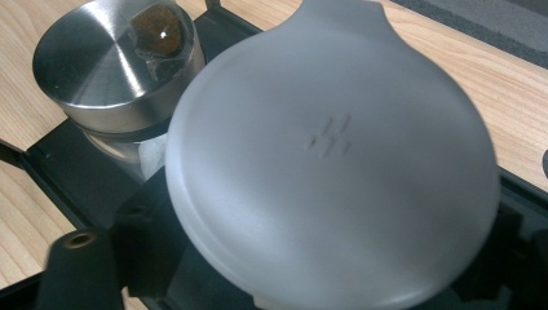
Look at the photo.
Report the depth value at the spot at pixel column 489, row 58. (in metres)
It's roughly 0.230 metres from the lens.

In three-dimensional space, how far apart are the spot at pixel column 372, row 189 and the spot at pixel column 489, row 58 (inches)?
They're about 9.6 inches apart.

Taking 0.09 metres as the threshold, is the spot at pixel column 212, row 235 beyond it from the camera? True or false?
false

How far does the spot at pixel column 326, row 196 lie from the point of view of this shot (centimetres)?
Around 6.4 centimetres.

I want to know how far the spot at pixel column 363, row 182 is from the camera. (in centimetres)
Somewhere near 6.5 centimetres.

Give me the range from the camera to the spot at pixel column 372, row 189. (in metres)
Its depth is about 0.065 metres.

